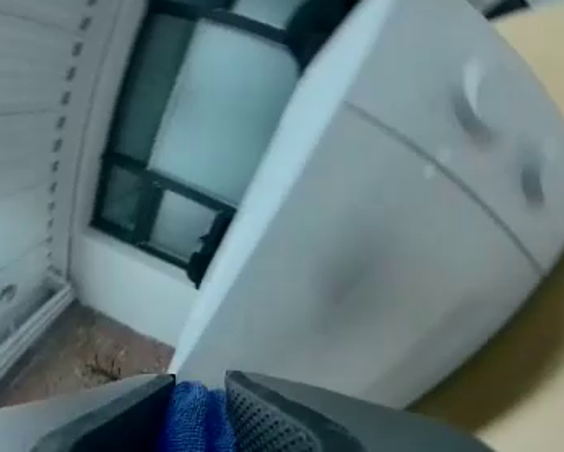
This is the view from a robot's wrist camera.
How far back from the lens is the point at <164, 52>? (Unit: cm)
215 cm
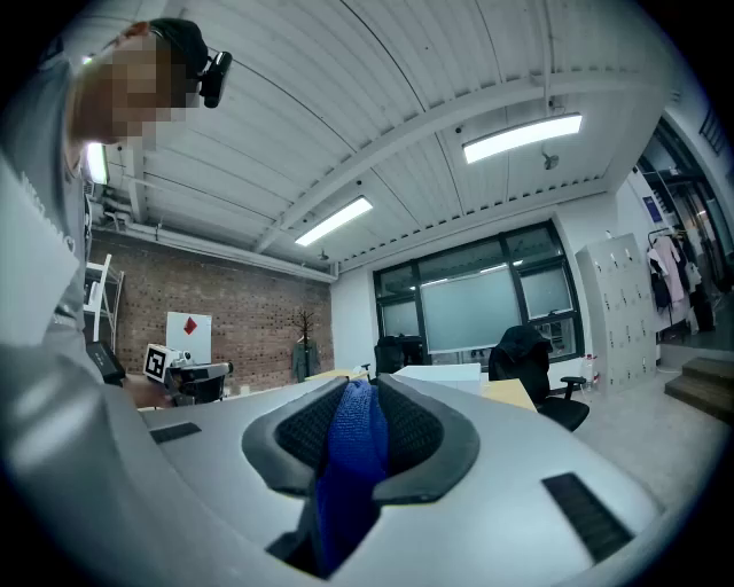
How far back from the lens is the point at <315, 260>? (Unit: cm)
393 cm
